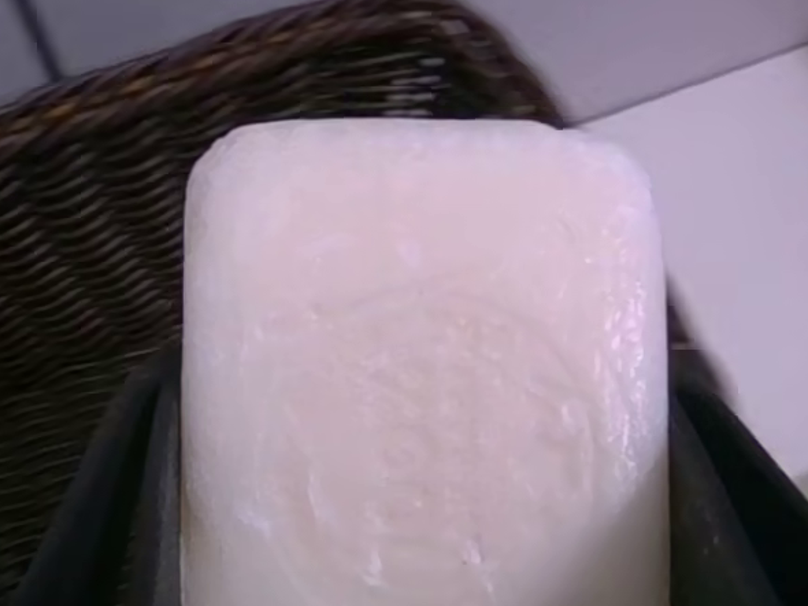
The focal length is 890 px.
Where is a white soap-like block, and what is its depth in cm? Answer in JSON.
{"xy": [426, 392], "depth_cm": 11.1}
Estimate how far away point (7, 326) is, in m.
0.283
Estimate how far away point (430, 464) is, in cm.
11.0
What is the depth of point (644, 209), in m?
0.116
